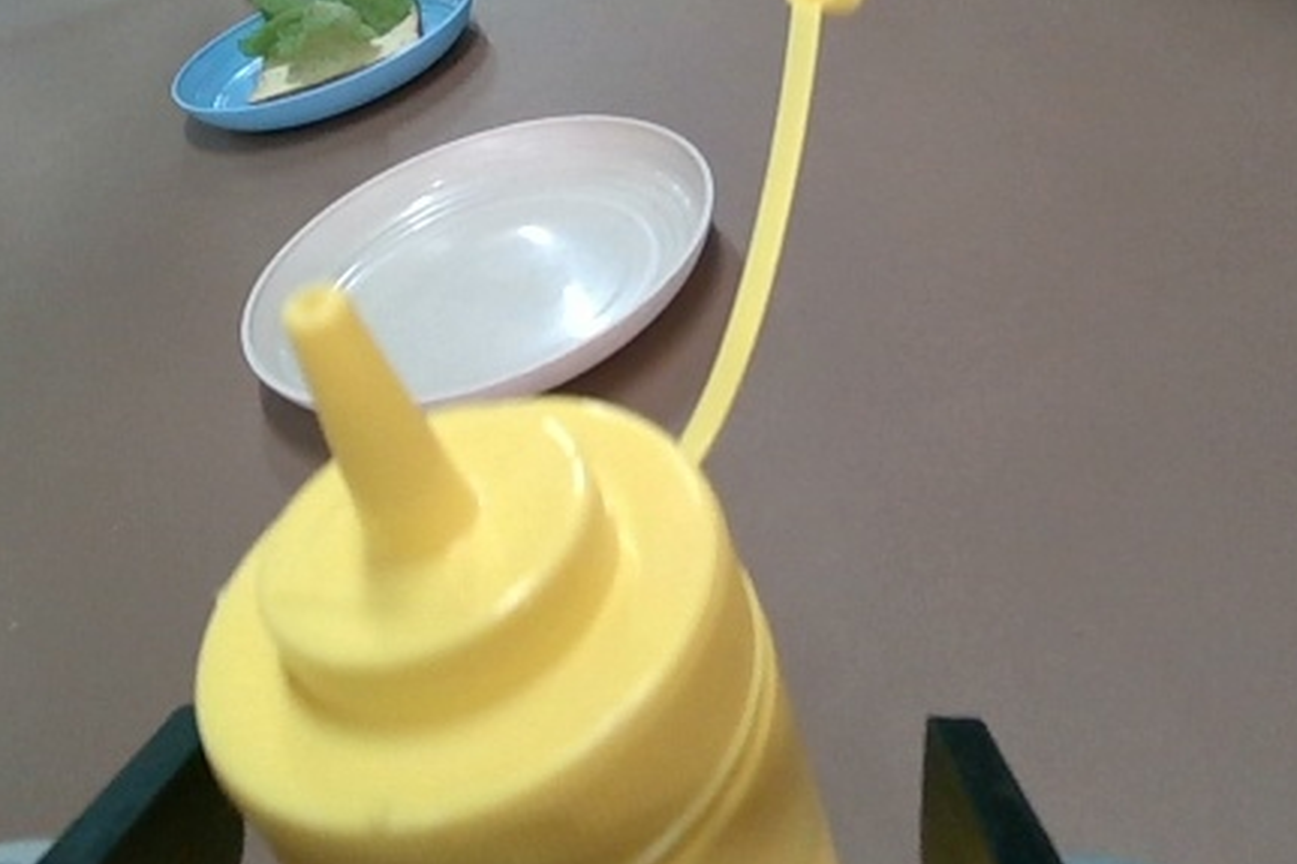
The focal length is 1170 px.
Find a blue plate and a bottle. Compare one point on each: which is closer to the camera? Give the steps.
Blue plate: at (218, 79), depth ≈ 73.8 cm
Bottle: at (492, 696), depth ≈ 10.7 cm
Comparison: 10.7 < 73.8
Answer: bottle
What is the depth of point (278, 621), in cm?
11.4
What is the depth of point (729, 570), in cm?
12.0
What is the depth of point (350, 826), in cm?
10.4
